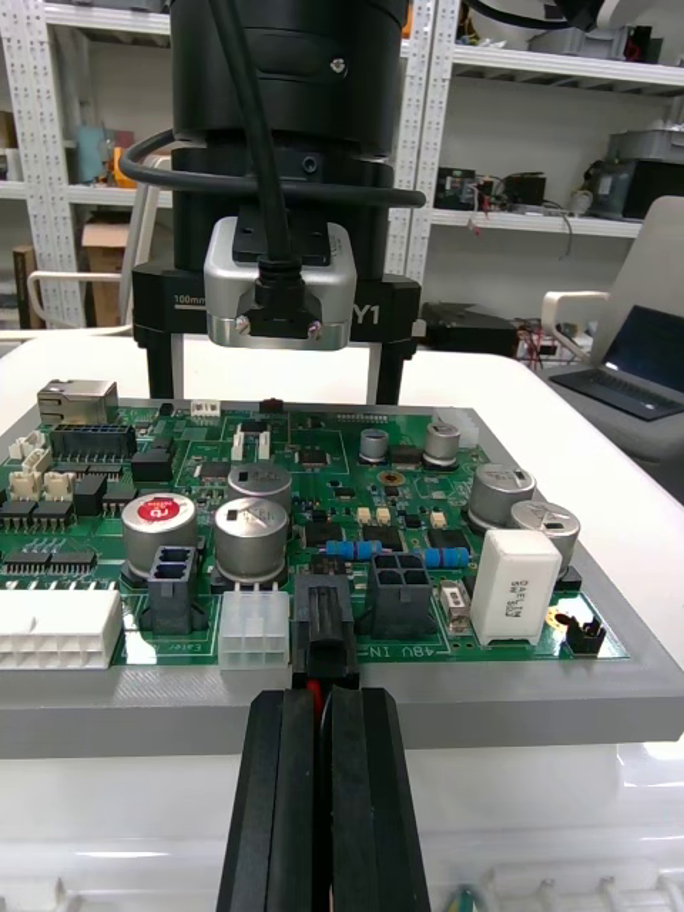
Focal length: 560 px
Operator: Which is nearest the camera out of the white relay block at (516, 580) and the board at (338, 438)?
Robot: The white relay block.
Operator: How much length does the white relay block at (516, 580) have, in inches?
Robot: 1.0 in.
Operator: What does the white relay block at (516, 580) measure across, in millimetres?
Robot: 15 mm.
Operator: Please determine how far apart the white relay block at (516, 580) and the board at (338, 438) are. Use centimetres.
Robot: 11.7 cm.
